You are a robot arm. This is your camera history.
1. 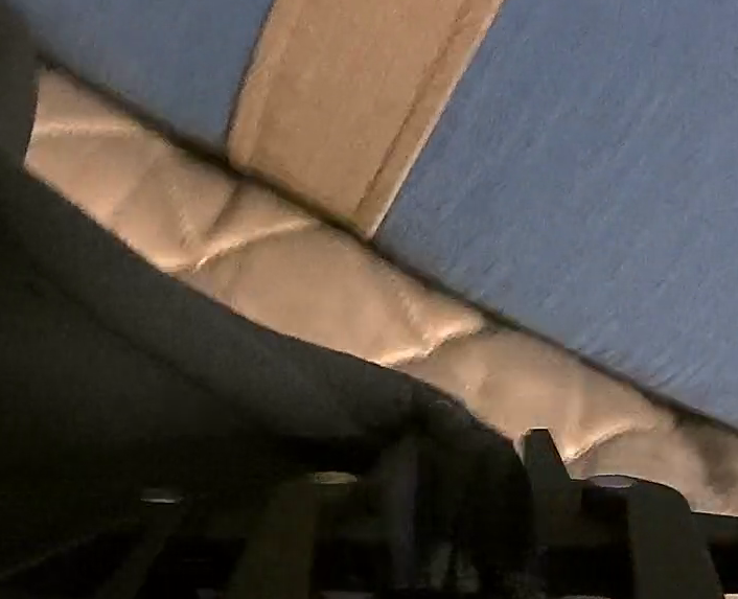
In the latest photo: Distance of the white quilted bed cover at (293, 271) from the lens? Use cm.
Roughly 19 cm.
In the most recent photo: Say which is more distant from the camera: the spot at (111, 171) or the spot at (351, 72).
the spot at (111, 171)
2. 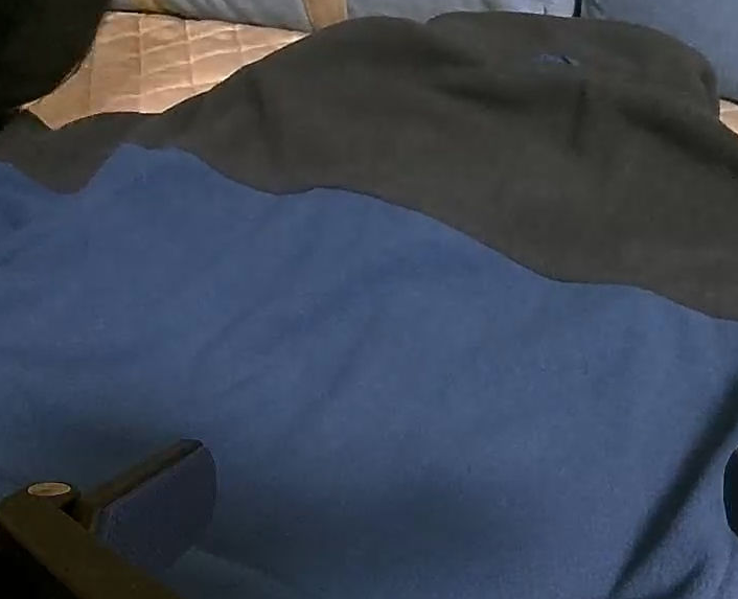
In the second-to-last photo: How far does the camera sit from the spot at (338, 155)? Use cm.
16 cm, roughly.
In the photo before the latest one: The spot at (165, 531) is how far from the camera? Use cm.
I'd estimate 8 cm.
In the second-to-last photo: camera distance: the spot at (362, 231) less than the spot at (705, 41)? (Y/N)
N.
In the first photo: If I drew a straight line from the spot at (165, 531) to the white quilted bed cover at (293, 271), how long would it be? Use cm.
Straight line: 12 cm.
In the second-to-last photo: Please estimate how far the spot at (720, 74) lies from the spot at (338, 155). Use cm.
I'd say 8 cm.
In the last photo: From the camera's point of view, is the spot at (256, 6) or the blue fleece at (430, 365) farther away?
The more distant is the spot at (256, 6).
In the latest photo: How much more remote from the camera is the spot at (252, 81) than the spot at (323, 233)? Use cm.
It's 11 cm farther away.
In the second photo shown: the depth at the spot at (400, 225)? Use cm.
About 36 cm.
